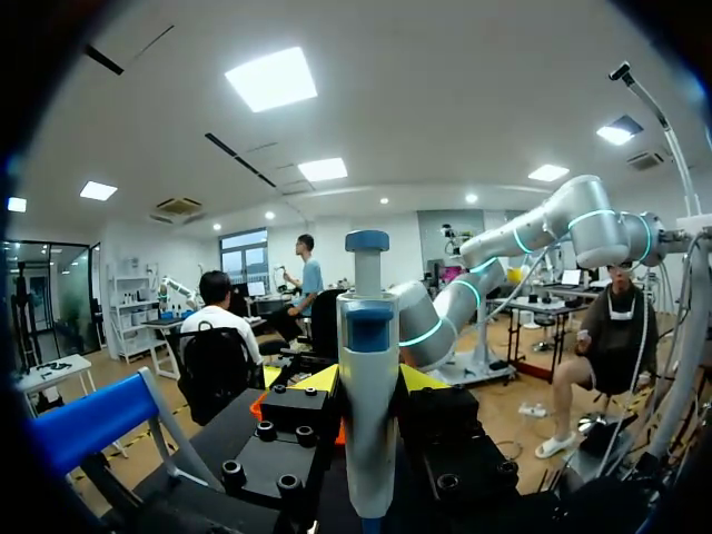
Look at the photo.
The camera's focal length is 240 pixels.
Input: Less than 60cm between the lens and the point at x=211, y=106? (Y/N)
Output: N
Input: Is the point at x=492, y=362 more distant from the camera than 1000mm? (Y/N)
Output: Y
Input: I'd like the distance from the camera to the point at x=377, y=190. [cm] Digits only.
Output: 384.6
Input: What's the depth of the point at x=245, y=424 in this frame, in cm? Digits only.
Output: 50.4
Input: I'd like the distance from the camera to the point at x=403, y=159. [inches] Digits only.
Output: 115.4
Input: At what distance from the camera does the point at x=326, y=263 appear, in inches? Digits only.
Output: 206.4
